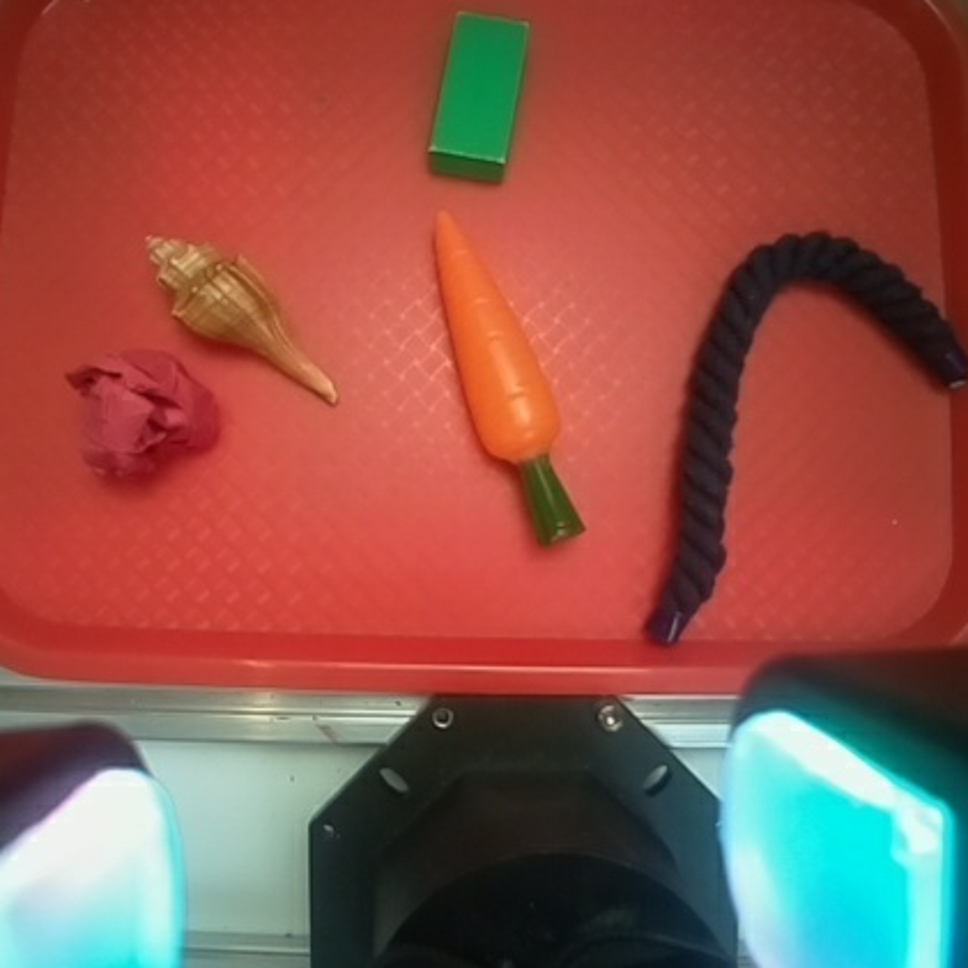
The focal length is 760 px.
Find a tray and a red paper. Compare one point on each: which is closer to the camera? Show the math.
Tray: at (451, 594), depth ~ 28.6 cm
Red paper: at (139, 415), depth ~ 24.9 cm
Depths: 24.9 < 28.6
Closer: red paper
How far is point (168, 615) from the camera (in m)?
0.28
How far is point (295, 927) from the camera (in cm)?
28.0
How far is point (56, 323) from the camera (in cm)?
28.7
